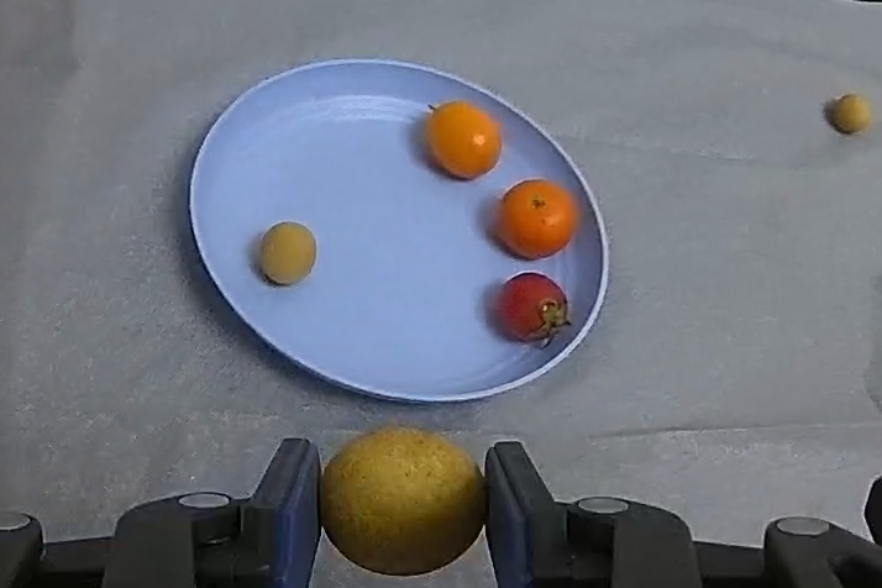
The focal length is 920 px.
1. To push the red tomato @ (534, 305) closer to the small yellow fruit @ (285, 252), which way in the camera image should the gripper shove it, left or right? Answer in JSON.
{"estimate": "left"}
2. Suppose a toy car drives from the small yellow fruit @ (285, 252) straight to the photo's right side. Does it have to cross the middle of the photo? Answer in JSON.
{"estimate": "yes"}
